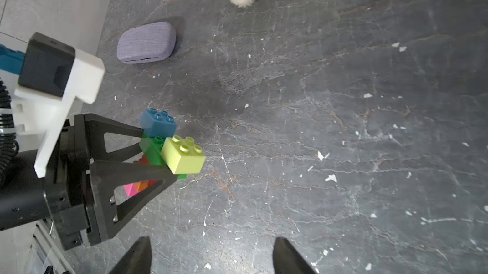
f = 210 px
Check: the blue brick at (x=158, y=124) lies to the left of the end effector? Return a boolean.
true
